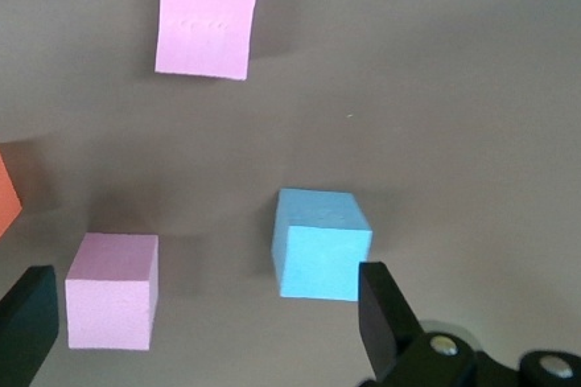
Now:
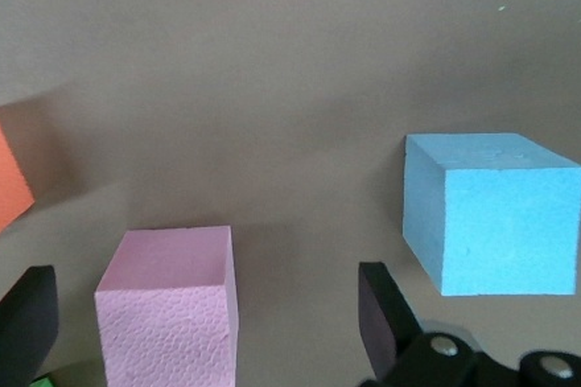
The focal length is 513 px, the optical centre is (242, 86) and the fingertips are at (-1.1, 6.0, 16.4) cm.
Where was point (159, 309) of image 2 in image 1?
[105, 292]
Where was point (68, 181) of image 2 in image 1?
[47, 198]
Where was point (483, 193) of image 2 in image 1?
[311, 241]
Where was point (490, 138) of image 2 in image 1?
[331, 197]
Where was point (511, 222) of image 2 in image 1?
[325, 258]
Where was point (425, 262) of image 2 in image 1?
[277, 273]
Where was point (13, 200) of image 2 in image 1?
[10, 209]
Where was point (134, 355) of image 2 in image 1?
[87, 319]
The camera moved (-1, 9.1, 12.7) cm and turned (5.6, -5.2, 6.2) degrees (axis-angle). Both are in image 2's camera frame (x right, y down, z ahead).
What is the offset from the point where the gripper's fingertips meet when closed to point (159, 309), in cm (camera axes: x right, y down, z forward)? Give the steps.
Match in image 1: (105, 292)
Lens distortion: small
Without the rotation = (105, 292) rotated by (-5.6, 5.2, -6.2) degrees = (175, 360)
Disparity in y = 360 − 309 = 51 px
Pixels from centre = 360 − 86 = 274 px
Depth = (focal length × move down − pixels from centre × move ahead) / disparity = (513 × 9.1 − 274 × 12.7) / 51 = (4668.3 − 3479.8) / 51 = 1188.5 / 51 = 23.3 cm
Right of the camera = (x − centre x) × depth / focal length = (159 − 242) × 23.3 / 513 = -3.8 cm
Down from the camera = (y − centre y) × depth / focal length = (309 − 86) × 23.3 / 513 = 10.1 cm
Offset = (right, down, depth) − fingertips = (-3.8, 10.1, 23.3) − (-1.1, 6.0, 16.4) = (-2.7, 4.1, 6.9) cm
Between the fingers? no
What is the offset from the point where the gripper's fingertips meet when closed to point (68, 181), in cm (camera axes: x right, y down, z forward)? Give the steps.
Match in image 1: (47, 198)
Lens distortion: small
Without the rotation = (47, 198) rotated by (-5.6, 5.2, -6.2) degrees = (110, 266)
Disparity in y = 266 − 181 = 85 px
Pixels from centre = 266 − 86 = 180 px
Depth = (focal length × move down − pixels from centre × move ahead) / disparity = (513 × 9.1 − 180 × 12.7) / 85 = (4668.3 − 2286) / 85 = 2382.3 / 85 = 28.0 cm
Right of the camera = (x − centre x) × depth / focal length = (68 − 242) × 28.0 / 513 = -9.5 cm
Down from the camera = (y − centre y) × depth / focal length = (181 − 86) × 28.0 / 513 = 5.2 cm
Offset = (right, down, depth) − fingertips = (-9.5, 5.2, 28.0) − (-1.1, 6.0, 16.4) = (-8.4, -0.8, 11.6) cm
Between the fingers? no
